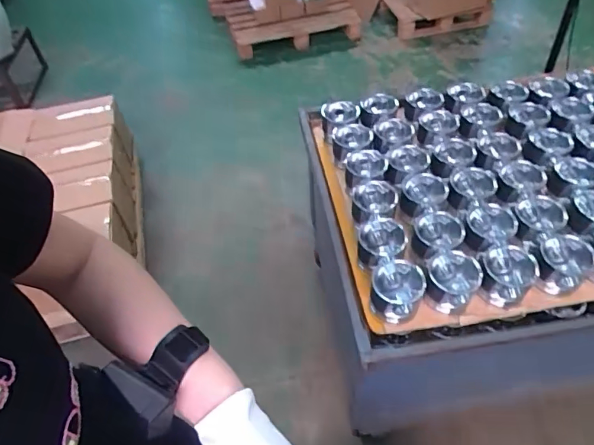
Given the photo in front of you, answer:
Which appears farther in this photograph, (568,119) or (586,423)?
(586,423)

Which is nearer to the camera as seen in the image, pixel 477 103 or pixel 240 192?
pixel 477 103

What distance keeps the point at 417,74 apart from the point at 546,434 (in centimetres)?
199.2

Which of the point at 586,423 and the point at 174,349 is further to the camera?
the point at 586,423

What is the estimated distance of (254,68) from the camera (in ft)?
8.062

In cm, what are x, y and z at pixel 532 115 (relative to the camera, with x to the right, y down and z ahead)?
(57.4, -26.0, 110.9)

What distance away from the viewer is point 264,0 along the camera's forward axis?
251.9cm

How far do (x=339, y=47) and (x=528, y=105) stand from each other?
1.764 meters

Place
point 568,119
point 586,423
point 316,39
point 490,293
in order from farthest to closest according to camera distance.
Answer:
point 316,39, point 586,423, point 568,119, point 490,293

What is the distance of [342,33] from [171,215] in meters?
1.518

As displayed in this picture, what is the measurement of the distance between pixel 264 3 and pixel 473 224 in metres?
1.995

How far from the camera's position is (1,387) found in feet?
0.811

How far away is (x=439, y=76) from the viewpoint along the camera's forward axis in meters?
2.563

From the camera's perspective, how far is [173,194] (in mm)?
2085

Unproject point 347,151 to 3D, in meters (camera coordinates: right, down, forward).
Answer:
(0.119, -0.167, 1.068)

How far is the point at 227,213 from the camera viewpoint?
199.2 cm

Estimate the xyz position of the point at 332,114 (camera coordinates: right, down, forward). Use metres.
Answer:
(0.092, -0.283, 1.194)

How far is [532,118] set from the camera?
1.100 metres

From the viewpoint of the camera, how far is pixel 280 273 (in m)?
1.793

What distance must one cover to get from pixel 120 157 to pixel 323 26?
4.859 ft

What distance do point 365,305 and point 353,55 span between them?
2.201m

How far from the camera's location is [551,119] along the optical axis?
109.9 cm

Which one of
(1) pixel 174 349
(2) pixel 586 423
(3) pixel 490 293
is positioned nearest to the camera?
(1) pixel 174 349
